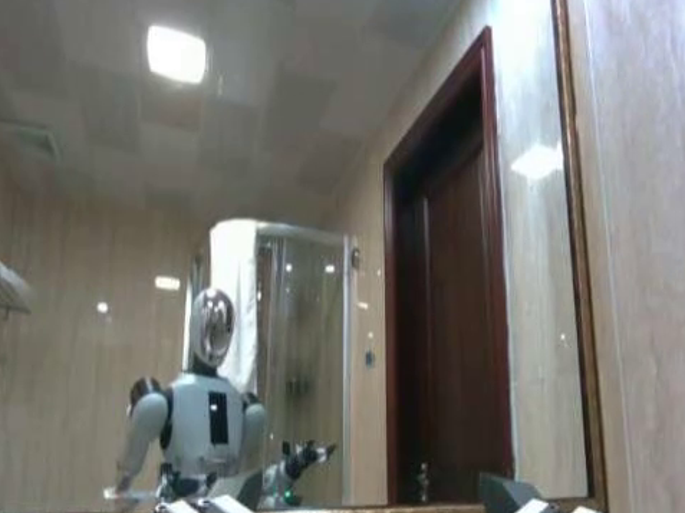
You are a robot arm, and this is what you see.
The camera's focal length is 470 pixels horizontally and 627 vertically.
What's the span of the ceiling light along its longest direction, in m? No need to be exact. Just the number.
0.1
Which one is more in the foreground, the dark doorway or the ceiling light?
ceiling light
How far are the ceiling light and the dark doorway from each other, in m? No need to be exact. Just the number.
1.1
